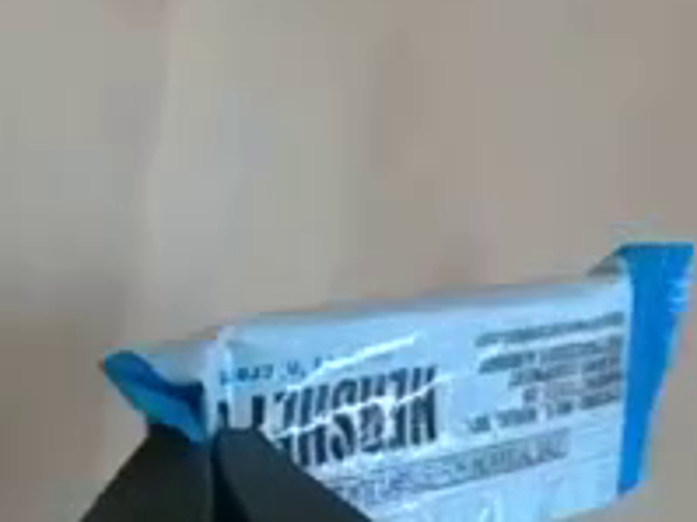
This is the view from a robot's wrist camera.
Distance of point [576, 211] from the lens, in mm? 256
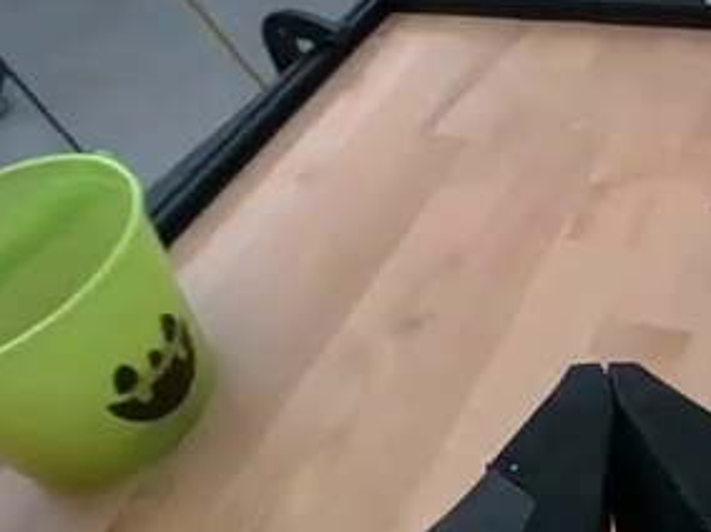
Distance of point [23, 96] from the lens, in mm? 3009
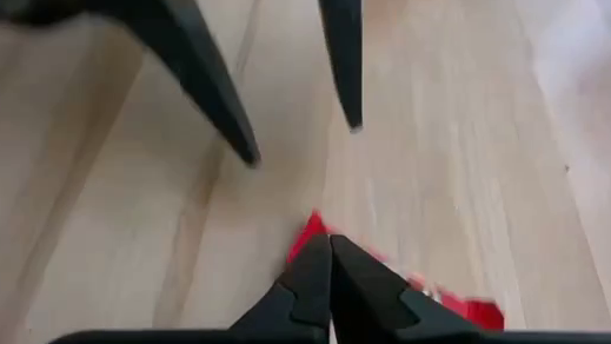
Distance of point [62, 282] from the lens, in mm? 122
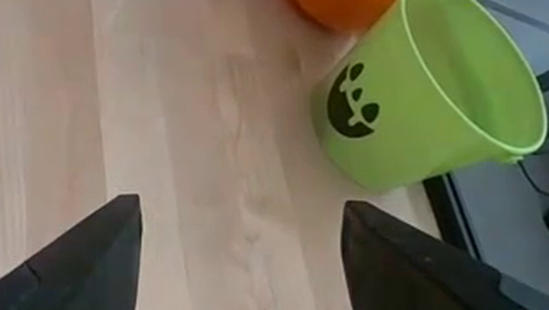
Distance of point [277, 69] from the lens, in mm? 456
